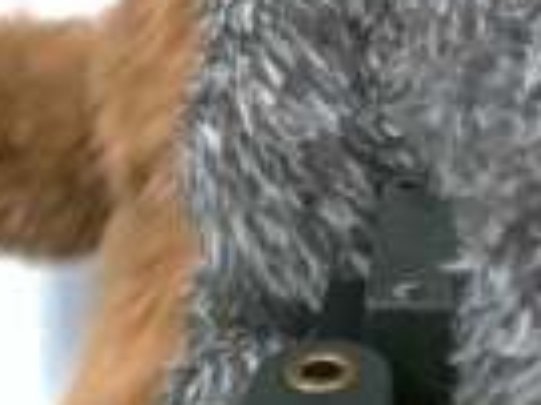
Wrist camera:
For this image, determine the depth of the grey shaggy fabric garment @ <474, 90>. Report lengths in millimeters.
About 92 millimeters.
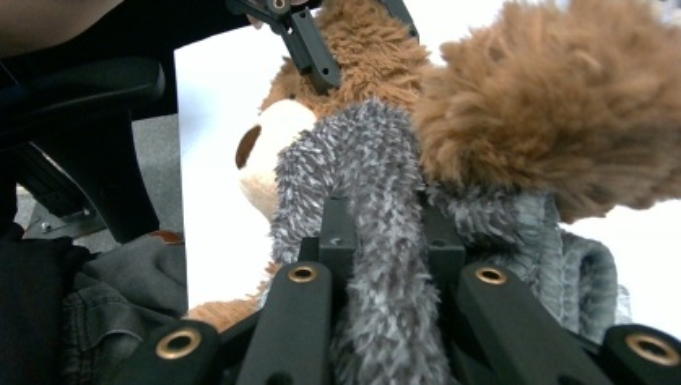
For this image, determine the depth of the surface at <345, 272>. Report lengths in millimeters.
About 76 millimeters.
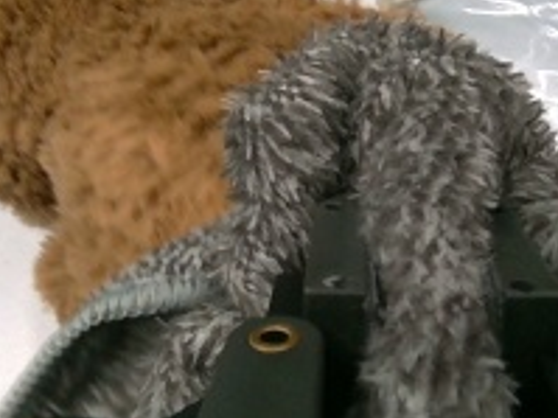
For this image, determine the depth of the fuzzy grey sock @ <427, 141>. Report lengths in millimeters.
About 86 millimeters.
